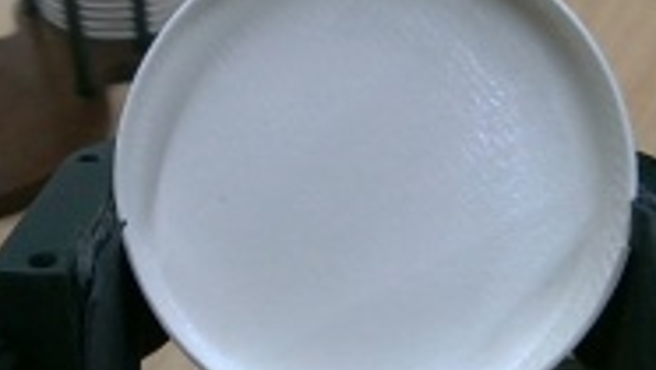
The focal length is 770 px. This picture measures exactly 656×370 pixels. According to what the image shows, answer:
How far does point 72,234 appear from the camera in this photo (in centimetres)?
7.8

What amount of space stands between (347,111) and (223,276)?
0.025m

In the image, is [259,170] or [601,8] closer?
[259,170]

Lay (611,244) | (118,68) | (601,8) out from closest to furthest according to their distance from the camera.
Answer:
(611,244) < (118,68) < (601,8)

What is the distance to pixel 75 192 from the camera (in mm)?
88

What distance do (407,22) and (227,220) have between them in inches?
1.26

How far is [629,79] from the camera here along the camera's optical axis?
0.349m

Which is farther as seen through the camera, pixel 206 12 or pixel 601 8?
pixel 601 8

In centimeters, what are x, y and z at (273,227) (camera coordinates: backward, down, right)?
(-9.1, 0.5, -0.7)

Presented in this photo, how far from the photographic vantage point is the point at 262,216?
9.1 centimetres

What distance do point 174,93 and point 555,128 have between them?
0.148ft

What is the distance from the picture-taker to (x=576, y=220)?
0.295ft

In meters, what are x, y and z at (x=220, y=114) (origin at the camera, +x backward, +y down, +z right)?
(-0.092, -0.009, -0.013)

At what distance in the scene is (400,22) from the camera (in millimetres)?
92

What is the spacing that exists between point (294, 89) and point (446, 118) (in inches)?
0.72

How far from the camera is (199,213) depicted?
0.091 meters

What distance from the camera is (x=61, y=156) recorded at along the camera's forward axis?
0.273 meters

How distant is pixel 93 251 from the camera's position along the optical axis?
3.14 inches

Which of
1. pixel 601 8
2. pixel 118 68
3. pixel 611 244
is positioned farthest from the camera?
pixel 601 8

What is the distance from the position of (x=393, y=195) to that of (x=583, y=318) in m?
0.025

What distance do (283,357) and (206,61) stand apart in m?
0.036

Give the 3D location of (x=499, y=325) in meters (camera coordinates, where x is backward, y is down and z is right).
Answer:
(-0.089, 0.016, 0.019)
